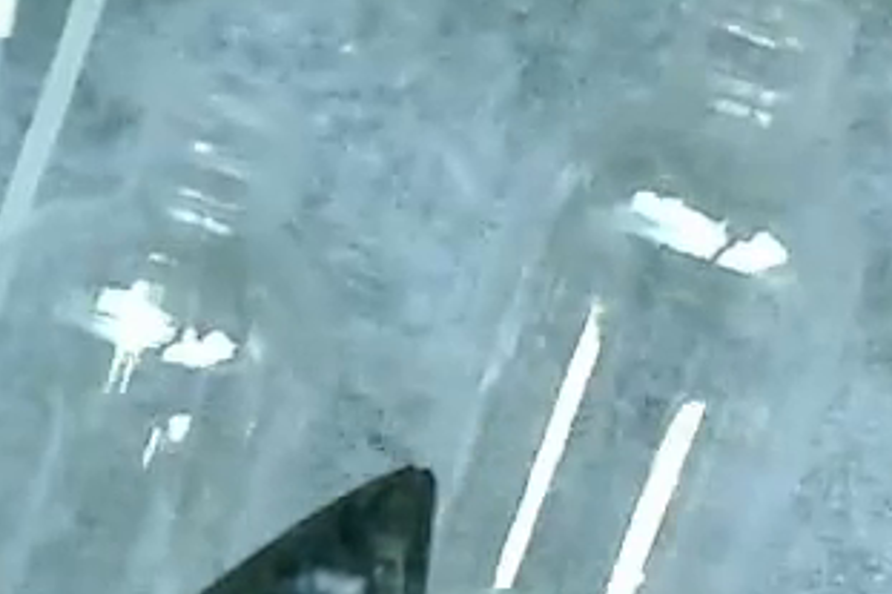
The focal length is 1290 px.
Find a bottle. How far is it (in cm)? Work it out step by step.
Position in the image: (658, 383)
Opposite edges: (483, 401), (779, 517)
Size in pixels = √((779 − 483)² + (517 − 401)²) = 318 px
True size ≈ 4.3 cm
Depth = focal length × true size ÷ size in pixels = 1290 × 4.3 ÷ 318 = 17.4 cm
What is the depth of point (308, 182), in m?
0.166
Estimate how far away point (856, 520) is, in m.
0.176
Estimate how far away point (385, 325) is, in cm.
17.0
